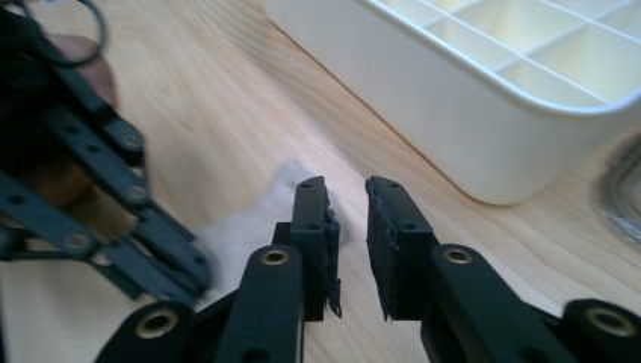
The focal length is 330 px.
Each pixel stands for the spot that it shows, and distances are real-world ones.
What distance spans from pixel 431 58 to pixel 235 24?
226 millimetres

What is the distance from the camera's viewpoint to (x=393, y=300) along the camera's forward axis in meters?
0.079

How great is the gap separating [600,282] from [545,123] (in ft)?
0.302

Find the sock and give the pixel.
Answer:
(250, 223)

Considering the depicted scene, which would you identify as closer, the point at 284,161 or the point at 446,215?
the point at 446,215

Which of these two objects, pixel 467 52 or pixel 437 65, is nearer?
pixel 437 65

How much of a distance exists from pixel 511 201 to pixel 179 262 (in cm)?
16.5

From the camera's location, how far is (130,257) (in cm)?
12.0

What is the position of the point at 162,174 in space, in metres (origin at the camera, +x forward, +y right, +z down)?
(0.206, -0.099, -0.004)

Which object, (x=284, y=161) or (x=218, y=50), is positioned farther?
(x=218, y=50)

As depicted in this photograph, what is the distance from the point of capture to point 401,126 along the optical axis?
20.6cm

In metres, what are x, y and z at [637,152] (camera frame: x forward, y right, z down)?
(0.198, 0.192, -0.018)

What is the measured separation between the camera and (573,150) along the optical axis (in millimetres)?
143

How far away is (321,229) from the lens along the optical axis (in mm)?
77

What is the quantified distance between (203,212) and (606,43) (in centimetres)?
26.1

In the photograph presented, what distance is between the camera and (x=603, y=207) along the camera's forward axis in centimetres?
17.9

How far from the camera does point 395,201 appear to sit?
88 millimetres

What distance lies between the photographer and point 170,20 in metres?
0.322
